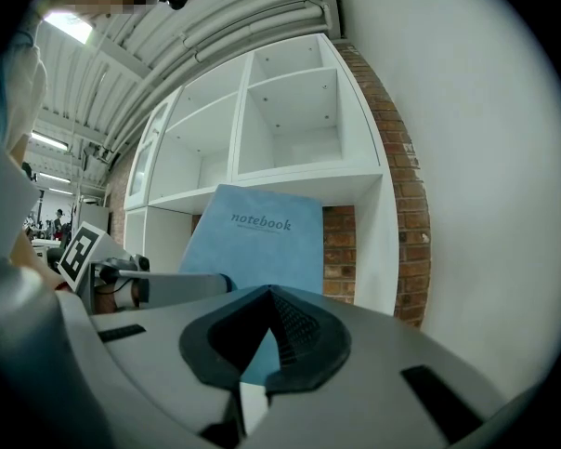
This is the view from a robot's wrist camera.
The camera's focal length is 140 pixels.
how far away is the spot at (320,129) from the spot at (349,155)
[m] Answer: 0.212 metres.
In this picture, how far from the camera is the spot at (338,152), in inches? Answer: 17.8 inches.
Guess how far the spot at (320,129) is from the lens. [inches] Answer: 18.5 inches.
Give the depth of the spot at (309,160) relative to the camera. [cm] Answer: 48.0 centimetres.
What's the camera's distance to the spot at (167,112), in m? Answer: 0.409 metres.
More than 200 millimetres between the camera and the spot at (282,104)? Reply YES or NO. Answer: YES.
